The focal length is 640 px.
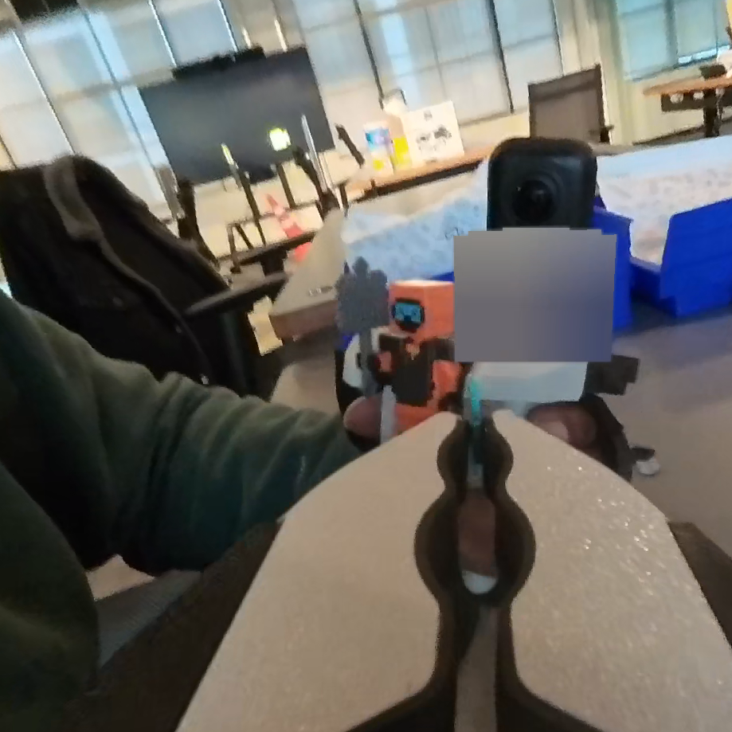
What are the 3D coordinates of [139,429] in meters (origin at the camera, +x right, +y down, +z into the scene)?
(-0.130, 0.044, 0.408)

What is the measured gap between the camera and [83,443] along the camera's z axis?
14.99 inches

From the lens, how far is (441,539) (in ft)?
0.309

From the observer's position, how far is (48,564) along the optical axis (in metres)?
0.314

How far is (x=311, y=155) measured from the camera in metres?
5.391

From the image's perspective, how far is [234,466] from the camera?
39.8 centimetres

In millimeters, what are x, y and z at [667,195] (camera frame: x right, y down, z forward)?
(349, -189, 727)

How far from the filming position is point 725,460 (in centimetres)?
36.3

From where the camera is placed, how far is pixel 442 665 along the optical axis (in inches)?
2.69

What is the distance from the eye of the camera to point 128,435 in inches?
15.93

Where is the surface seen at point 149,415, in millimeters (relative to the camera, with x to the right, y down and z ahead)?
(-126, 36, 415)

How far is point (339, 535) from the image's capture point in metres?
0.092
